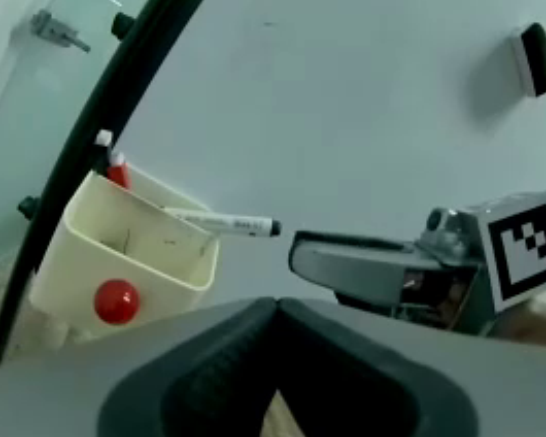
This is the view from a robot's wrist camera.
Compute the depth of point [495, 11] in camera coordinates.
Answer: Approximately 12.6 inches.
How far away does point [71, 306] sit from the point where this was shot?
Answer: Approximately 8.2 inches.
the camera and point [472, 141] more than 9 inches apart? Reply YES or NO.
Answer: YES.
From the camera, how far is point [225, 205]?
Answer: Approximately 12.6 inches.
does the camera sit more than 50 inches from point [81, 52]
Reply YES or NO.
Answer: NO.
Depth to point [476, 176], please.
Answer: Approximately 16.4 inches.
distance camera point [215, 60]
Answer: Approximately 10.2 inches.
